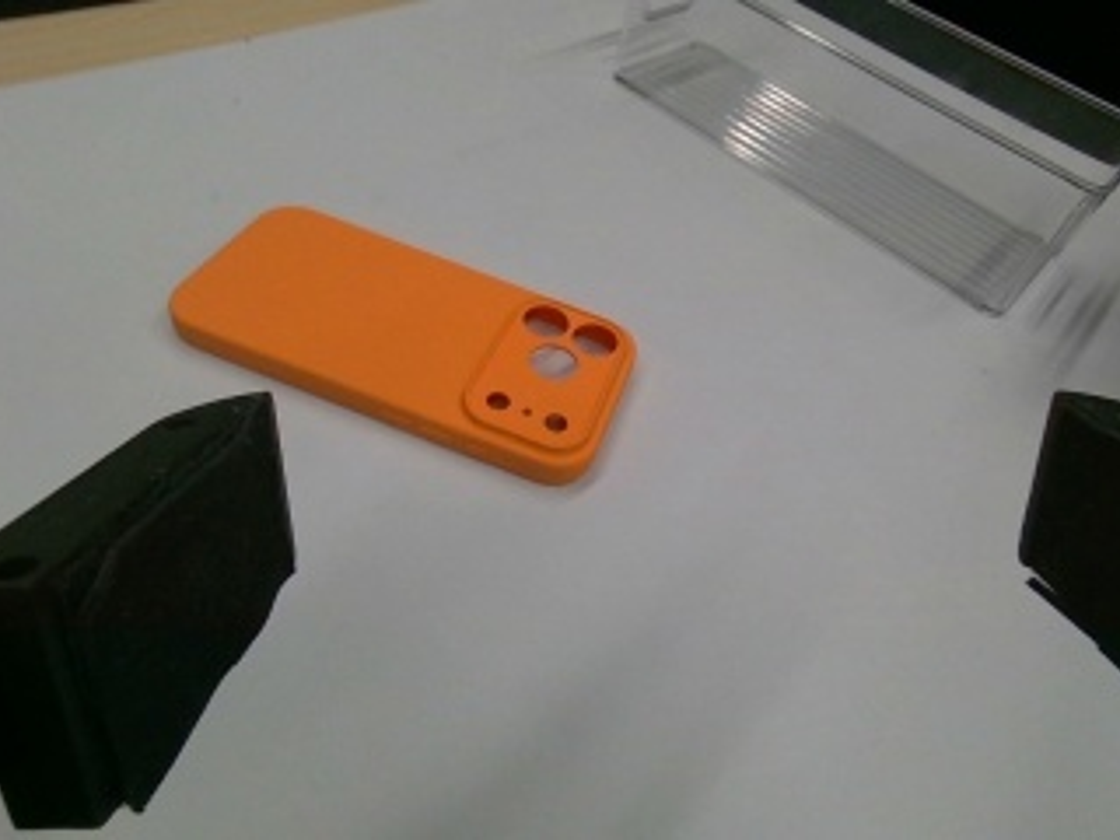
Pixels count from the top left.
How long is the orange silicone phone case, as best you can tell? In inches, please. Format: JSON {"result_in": 5.8}
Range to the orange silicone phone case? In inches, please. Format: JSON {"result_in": 10.1}
